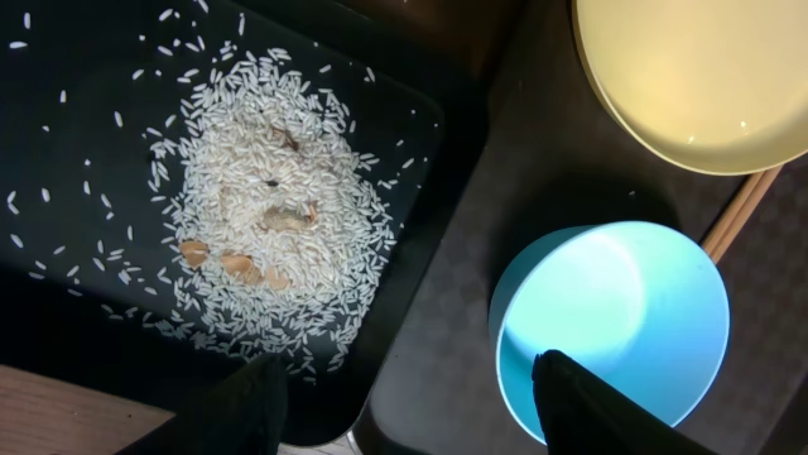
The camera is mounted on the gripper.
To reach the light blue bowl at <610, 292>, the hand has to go right.
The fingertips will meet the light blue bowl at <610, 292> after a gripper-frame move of 119 mm right, 66 mm down and 127 mm forward.
